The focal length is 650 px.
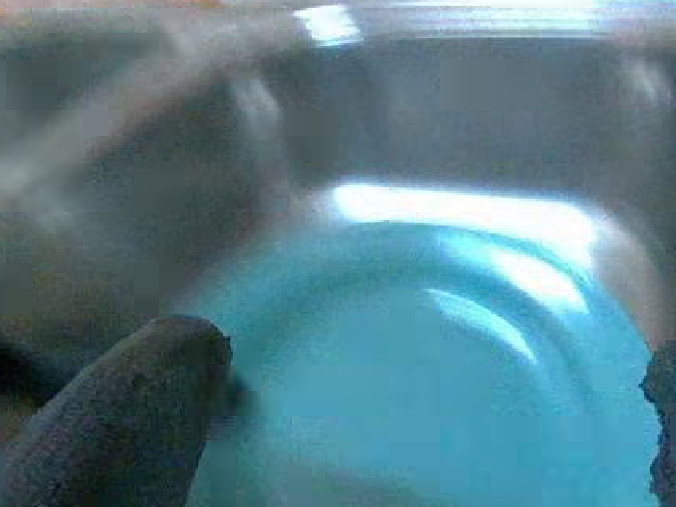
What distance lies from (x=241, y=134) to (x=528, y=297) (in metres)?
0.26

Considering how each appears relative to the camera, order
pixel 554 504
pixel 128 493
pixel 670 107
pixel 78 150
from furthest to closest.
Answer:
pixel 78 150
pixel 670 107
pixel 554 504
pixel 128 493

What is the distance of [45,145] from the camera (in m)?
0.38

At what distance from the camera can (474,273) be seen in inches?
13.25

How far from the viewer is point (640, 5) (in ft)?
1.17

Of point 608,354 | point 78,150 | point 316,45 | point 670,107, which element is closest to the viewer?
point 608,354

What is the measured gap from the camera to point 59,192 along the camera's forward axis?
15.14 inches

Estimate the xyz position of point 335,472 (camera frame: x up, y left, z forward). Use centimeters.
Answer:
(-9.8, 0.1, 28.2)

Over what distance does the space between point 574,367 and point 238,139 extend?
0.30 m

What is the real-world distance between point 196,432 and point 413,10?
391 mm

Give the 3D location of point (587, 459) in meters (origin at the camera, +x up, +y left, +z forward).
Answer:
(-0.086, -0.104, 0.255)

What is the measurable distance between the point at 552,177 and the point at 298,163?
0.621 feet

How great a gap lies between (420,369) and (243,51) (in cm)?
27.0

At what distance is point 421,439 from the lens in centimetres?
28.6

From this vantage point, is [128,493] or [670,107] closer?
[128,493]

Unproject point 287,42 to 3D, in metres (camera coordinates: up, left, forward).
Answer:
(0.149, 0.035, 0.462)

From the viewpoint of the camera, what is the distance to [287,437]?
0.30 m

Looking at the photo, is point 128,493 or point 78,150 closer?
point 128,493

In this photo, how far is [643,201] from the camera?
363 millimetres

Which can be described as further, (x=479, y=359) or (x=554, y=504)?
(x=479, y=359)

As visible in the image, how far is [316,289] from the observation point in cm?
35.7

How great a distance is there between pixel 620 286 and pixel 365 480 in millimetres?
181

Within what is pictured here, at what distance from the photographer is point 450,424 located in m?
0.29
